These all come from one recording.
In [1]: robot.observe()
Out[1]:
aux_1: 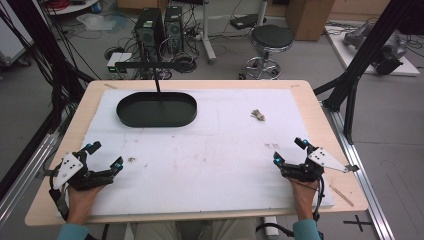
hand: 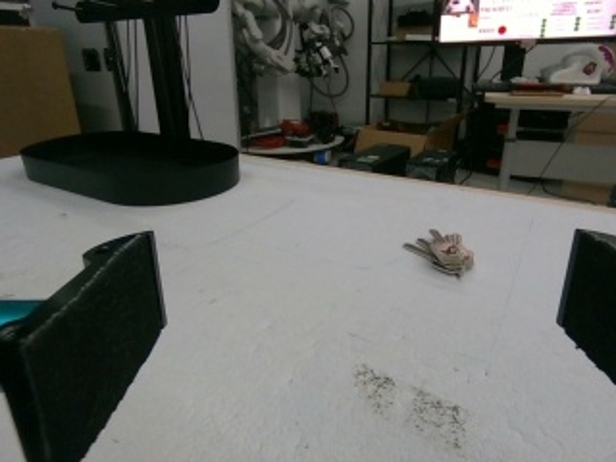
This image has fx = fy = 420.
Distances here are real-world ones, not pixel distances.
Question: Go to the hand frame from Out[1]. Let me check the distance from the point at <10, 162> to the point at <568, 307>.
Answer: 26.3 inches

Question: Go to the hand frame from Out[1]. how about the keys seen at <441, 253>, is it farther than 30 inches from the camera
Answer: nope

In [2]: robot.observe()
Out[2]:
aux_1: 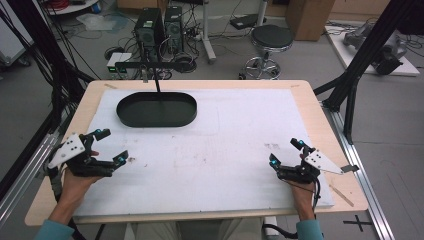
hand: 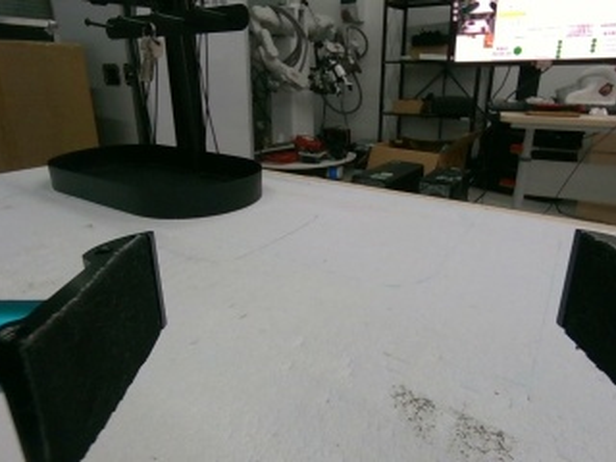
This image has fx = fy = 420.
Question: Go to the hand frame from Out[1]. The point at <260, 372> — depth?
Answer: 7.4 inches

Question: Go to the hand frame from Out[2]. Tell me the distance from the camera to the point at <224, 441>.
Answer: 6.3 inches

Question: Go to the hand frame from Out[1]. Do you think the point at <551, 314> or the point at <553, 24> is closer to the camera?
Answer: the point at <551, 314>

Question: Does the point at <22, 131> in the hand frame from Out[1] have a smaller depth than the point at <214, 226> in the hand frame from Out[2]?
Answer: nope

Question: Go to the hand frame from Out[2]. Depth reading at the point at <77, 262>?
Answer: 12.2 inches

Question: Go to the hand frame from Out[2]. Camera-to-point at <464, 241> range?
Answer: 13.4 inches

